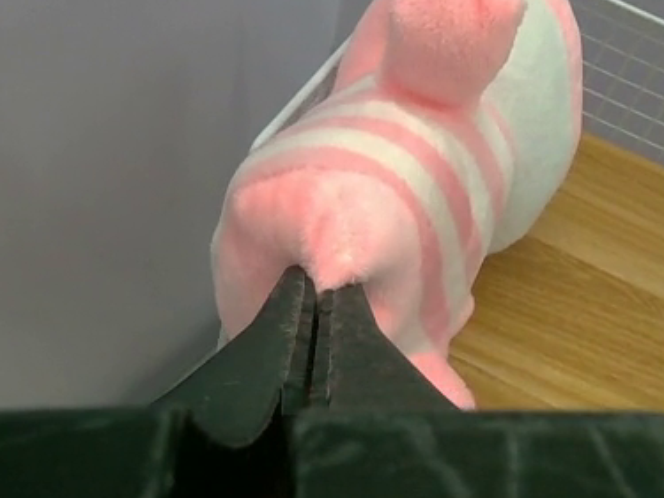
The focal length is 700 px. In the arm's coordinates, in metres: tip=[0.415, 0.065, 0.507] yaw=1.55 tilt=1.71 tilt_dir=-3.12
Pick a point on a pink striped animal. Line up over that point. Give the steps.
Pink striped animal: pixel (436, 151)
Where the gripper would land: (324, 282)
Gap right in the image ≈ 0.020 m
Gap up in the image ≈ 0.024 m
Image right, in the arm's axes = (cos(yaw), sin(yaw)) = (cos(1.55), sin(1.55)) = (0.021, 1.000)
Image up, in the arm's axes = (-sin(yaw), cos(yaw)) = (-1.000, 0.021)
Move = gap right × image right + gap up × image up = 0.020 × (0.021, 1.000) + 0.024 × (-1.000, 0.021) = (-0.024, 0.021) m
New position = tip + move = (0.415, 0.065) + (-0.024, 0.021) = (0.391, 0.086) m
Distance to move = √((-0.024)² + 0.021²) = 0.032 m
Lined up already (within 0.02 m)? 0.032 ≥ 0.02, so no
